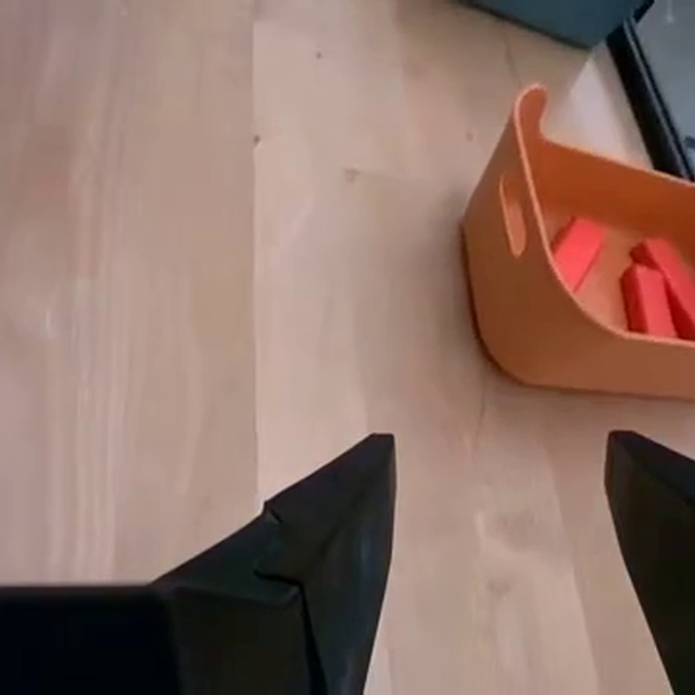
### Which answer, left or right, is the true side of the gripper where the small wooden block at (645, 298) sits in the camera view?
Right.

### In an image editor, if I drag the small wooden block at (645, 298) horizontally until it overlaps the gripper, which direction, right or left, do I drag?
Left.

